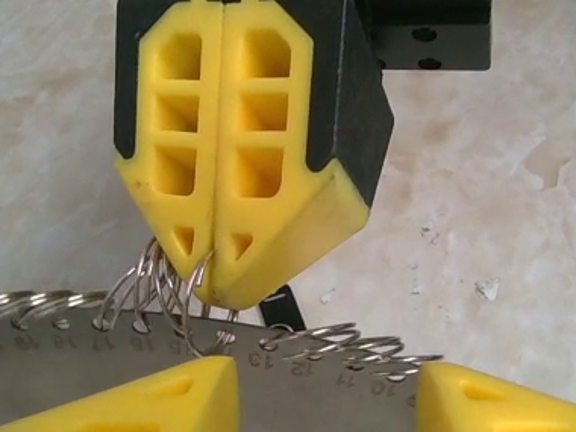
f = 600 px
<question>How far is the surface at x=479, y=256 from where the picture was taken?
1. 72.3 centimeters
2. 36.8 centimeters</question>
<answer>2</answer>
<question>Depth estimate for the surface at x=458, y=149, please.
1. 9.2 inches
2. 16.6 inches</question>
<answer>2</answer>
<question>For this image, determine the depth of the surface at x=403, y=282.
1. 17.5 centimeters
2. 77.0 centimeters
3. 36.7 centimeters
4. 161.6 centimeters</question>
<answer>3</answer>
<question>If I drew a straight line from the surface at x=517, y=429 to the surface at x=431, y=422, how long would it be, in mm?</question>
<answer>16 millimeters</answer>
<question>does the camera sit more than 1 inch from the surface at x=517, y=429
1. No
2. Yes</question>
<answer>2</answer>
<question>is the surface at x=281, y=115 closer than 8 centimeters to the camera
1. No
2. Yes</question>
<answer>1</answer>
